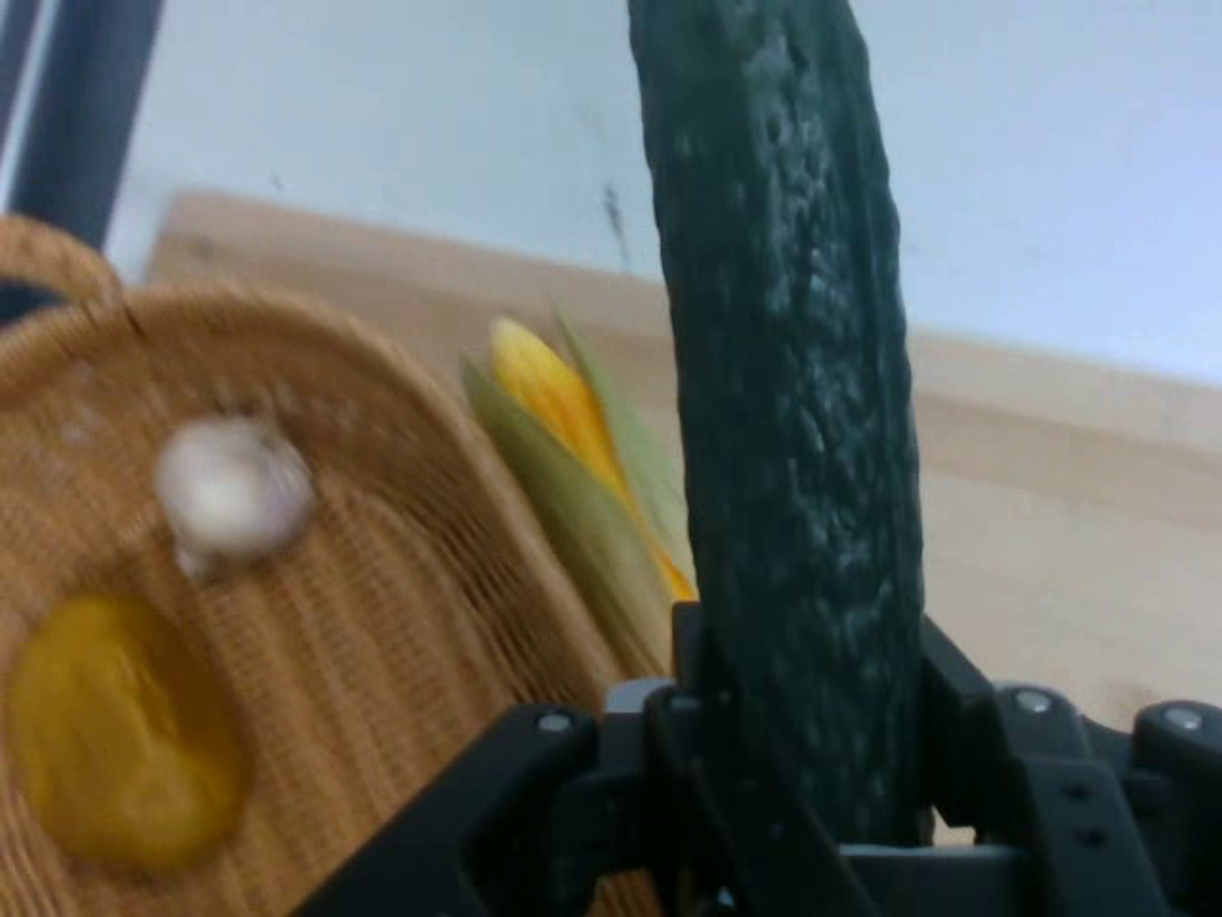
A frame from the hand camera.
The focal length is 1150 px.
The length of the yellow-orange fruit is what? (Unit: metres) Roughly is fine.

0.09 m

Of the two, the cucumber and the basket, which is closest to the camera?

the cucumber

